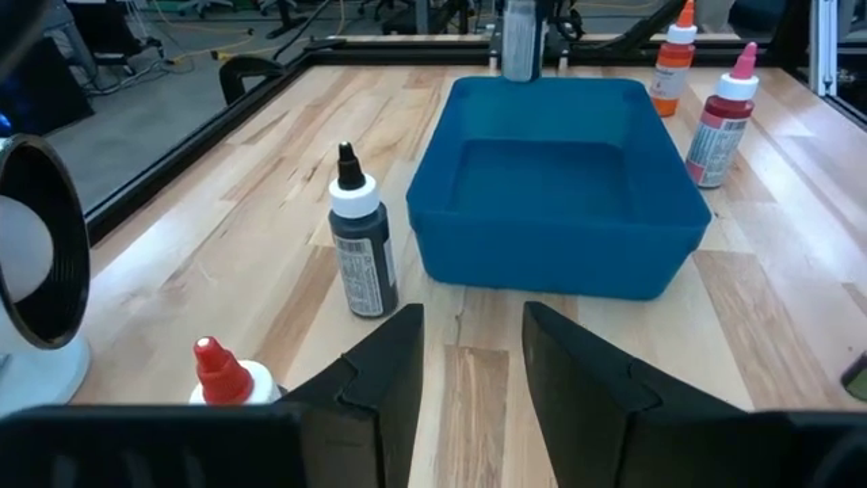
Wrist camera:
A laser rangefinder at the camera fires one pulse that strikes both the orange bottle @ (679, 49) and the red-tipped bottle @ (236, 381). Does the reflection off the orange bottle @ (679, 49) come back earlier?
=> No
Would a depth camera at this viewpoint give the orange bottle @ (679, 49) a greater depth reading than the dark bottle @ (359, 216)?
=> Yes
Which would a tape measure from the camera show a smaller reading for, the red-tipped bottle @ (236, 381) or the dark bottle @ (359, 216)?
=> The red-tipped bottle
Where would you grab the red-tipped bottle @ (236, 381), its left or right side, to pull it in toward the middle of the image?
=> Right
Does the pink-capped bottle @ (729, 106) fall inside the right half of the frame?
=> Yes
